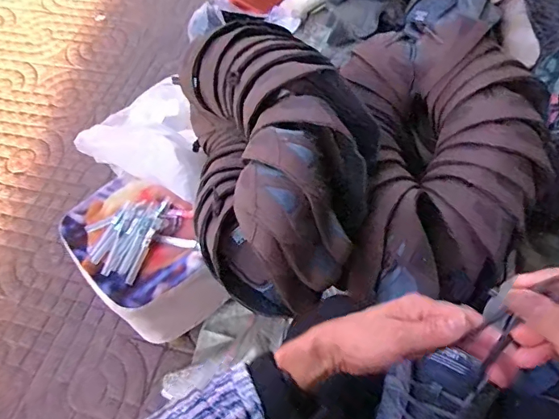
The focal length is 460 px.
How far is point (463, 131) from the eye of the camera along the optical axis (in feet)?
2.420

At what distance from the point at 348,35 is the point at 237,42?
0.630 metres

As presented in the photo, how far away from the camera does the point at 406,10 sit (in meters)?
1.201

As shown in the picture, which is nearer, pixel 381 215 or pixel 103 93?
pixel 381 215

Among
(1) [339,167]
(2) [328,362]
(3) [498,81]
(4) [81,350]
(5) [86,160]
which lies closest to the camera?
(2) [328,362]

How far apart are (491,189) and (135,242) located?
58.4cm

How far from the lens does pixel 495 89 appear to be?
740 millimetres

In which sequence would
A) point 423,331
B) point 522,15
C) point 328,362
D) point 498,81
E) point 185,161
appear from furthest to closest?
point 522,15
point 185,161
point 498,81
point 328,362
point 423,331

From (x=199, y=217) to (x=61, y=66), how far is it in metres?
1.094

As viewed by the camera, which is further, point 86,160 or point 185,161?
point 86,160

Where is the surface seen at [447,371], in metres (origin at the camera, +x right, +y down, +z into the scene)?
(0.175, 0.170, 0.480)

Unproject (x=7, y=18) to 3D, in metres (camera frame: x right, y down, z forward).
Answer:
(-1.049, -0.739, 1.770)

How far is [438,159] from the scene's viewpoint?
29.86 inches

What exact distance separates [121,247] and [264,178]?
336 millimetres

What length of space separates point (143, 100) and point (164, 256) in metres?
0.575

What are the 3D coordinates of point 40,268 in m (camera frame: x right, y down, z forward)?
(-0.588, 0.146, 1.129)

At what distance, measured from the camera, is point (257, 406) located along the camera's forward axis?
0.360 meters

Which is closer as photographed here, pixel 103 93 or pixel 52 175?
pixel 52 175

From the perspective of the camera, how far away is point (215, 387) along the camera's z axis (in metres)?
0.369

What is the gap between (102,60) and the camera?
155.2 cm

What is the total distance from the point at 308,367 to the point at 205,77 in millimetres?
524

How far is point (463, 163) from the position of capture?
0.736 metres

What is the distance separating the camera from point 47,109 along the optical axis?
1410mm
